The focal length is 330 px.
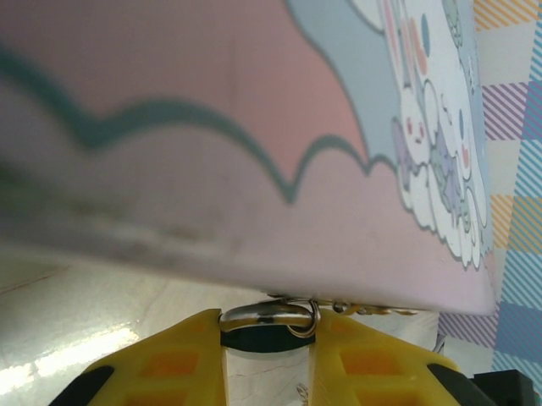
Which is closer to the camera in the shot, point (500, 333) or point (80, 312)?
point (80, 312)

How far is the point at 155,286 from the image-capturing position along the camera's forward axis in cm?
12.5

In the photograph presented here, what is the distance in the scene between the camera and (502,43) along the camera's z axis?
0.525 m

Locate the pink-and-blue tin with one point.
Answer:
[211,127]

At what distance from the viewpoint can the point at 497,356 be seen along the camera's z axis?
555mm

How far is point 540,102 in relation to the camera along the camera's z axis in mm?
500

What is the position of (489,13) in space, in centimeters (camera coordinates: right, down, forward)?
(36.2, -30.9, 53.3)

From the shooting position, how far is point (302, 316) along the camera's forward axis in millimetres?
81

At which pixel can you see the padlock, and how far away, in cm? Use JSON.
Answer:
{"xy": [264, 337], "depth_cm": 8.2}

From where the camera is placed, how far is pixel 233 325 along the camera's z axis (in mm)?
80

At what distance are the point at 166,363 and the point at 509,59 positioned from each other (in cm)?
66.1

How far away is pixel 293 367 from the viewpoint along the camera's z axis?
209mm

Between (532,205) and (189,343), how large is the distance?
24.38 inches

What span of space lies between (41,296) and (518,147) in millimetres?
640

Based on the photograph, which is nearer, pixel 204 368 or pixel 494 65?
pixel 204 368

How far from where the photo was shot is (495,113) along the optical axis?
536mm

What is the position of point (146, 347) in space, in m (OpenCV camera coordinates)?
(-0.025, 0.030, 0.070)

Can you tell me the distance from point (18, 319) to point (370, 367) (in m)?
0.094

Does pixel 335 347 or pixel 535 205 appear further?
pixel 535 205
